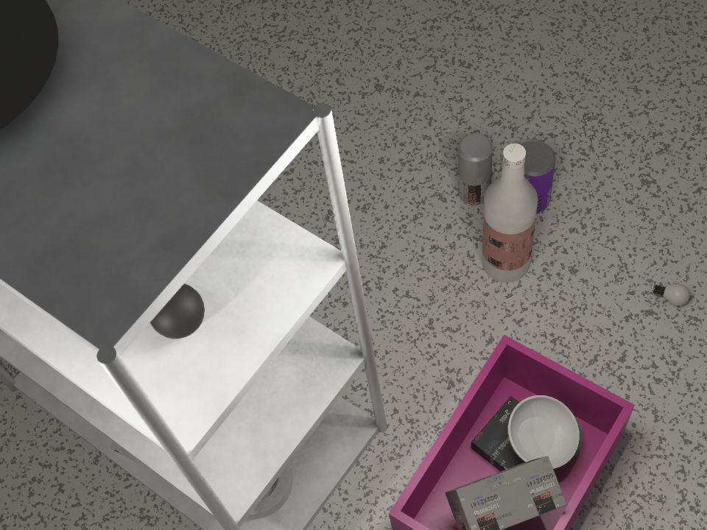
**What's the spatial distance between the box at <507, 497> and the can at <474, 168> in m? No need to be exact. Digits only.**
0.5

**What's the range from the camera to the surface at <313, 473> in m? No need to be exact. Digits only.**
1.5

**Tell me the distance from the viewpoint to the box at <507, 497>. Measure in m. No need to be exact. Digits only.**
1.3

**Which one's nearer, the surface at <227, 442> or the ball at <180, 314>?**
ball at <180, 314>

**Looking at this photo, what's the depth of the can at <474, 168> in m? No need to be exact. Digits only.**
1.6

**Depth to the bowl at <543, 430>, please. Measure in m. No need to be exact. Digits only.**
1.5

